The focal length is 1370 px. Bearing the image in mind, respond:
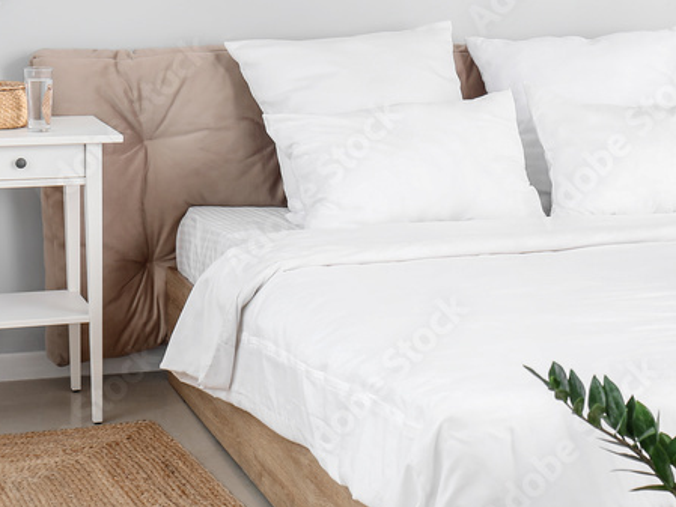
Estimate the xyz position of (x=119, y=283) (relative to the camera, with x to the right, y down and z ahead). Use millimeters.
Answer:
(-590, 80, 3796)

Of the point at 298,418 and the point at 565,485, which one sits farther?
the point at 298,418

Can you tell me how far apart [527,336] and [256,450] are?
856mm

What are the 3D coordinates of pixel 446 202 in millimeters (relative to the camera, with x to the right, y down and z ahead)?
(266, -125, 3347)

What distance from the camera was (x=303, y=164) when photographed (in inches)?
134

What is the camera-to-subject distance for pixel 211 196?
3.81 m

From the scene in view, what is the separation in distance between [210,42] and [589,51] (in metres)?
1.07

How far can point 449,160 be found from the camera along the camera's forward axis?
3.37m

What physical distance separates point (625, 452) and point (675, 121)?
5.60ft

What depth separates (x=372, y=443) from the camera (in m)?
2.23

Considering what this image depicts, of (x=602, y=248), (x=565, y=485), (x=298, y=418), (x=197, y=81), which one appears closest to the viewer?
(x=565, y=485)

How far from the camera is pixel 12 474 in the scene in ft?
10.3

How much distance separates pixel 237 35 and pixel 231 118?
26 cm

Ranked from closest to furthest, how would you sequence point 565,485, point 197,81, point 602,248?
point 565,485
point 602,248
point 197,81

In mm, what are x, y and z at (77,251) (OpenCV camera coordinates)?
(-684, -6, 3692)

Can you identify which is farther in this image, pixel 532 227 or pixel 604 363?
pixel 532 227

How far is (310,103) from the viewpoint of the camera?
3.59m

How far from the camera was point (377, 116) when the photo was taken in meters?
3.44

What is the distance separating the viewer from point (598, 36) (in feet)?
13.5

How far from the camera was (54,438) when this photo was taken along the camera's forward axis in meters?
3.39

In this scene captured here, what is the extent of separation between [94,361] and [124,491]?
0.51 metres

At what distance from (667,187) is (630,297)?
2.98 ft

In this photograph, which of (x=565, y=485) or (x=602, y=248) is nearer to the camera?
(x=565, y=485)
